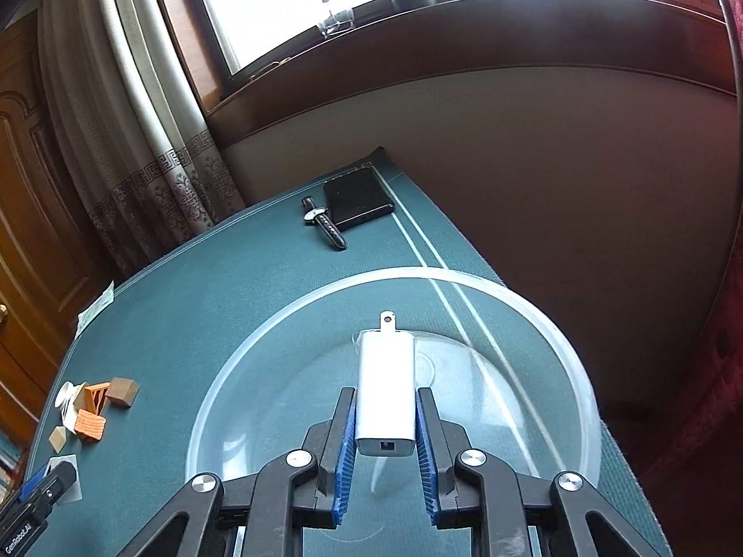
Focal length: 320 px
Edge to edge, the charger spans 2.0 centimetres.
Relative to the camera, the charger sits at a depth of 10.8 centimetres.
